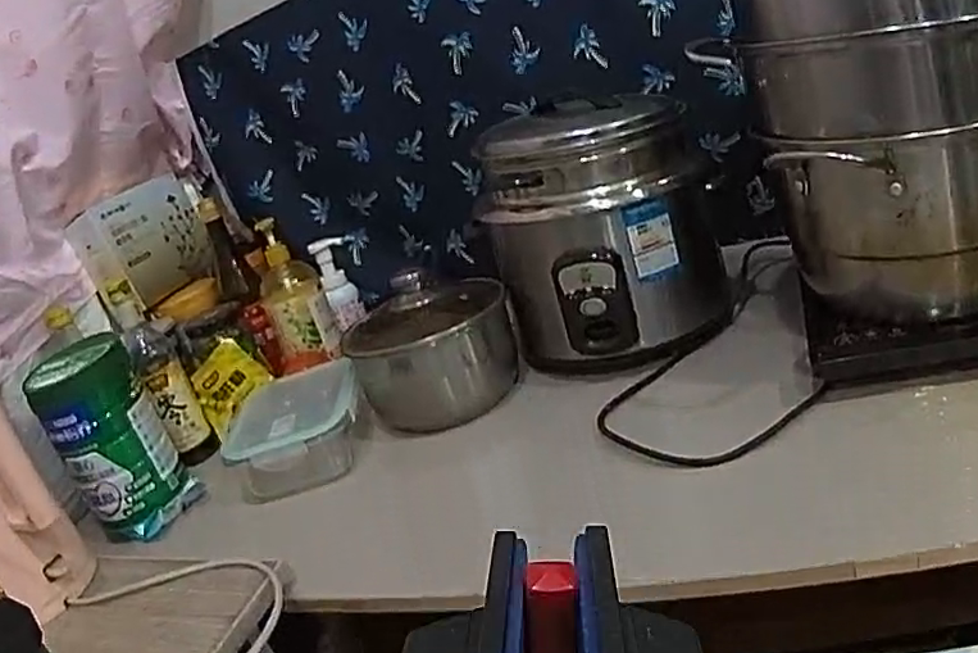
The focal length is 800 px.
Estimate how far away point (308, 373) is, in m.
0.900
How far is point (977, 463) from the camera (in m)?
0.524
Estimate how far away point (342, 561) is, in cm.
64.8
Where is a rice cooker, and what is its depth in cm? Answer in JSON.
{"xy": [595, 214], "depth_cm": 74.6}
